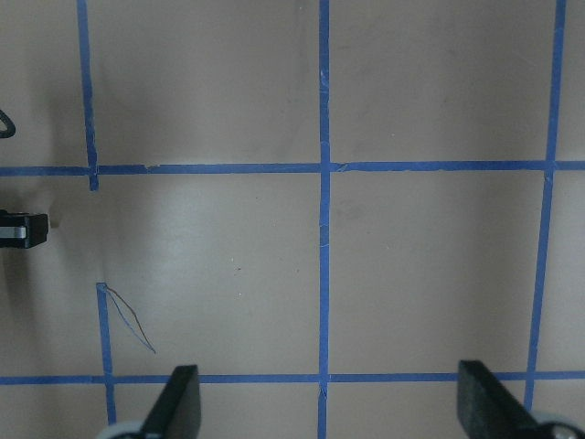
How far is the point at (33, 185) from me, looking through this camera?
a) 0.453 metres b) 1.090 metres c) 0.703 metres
a)
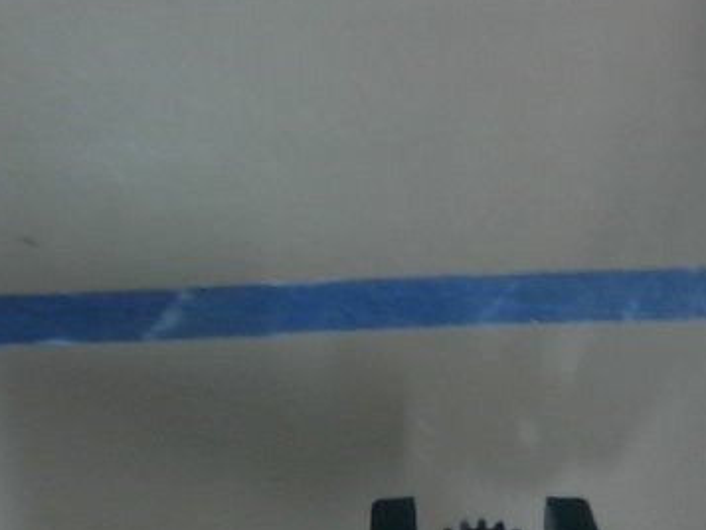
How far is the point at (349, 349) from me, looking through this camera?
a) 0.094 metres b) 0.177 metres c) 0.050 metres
b)
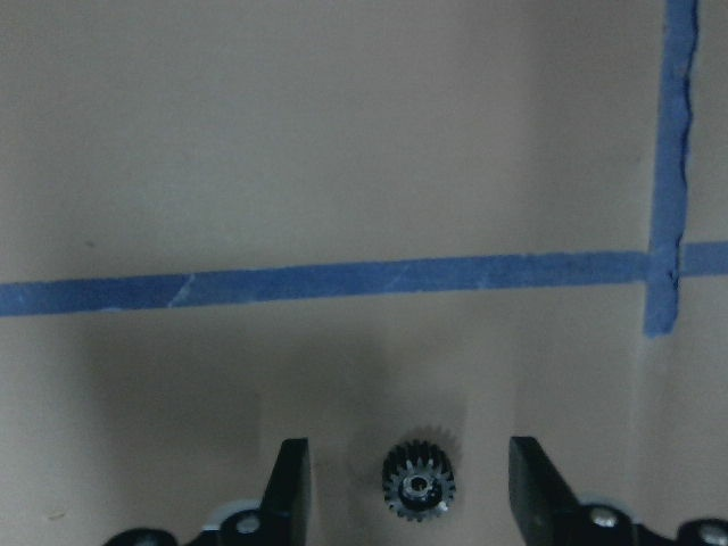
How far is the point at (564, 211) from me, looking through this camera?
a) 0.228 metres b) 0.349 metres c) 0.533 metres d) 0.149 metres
d)
